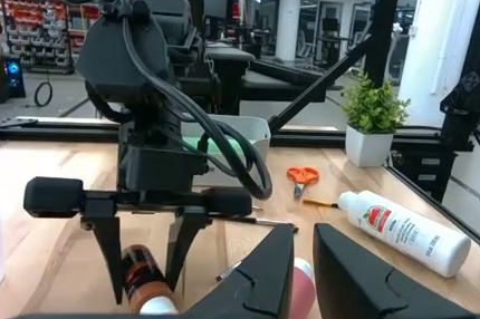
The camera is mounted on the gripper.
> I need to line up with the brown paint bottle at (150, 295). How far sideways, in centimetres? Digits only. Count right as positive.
-10.1
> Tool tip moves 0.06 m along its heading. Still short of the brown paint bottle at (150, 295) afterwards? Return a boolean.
True
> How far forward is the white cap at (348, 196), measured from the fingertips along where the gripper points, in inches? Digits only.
12.8
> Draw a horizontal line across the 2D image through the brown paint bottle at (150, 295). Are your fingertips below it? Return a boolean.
False
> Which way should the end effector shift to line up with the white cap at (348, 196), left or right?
right
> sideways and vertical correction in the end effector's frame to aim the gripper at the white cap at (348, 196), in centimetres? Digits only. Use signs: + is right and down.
[8.7, 12.8]
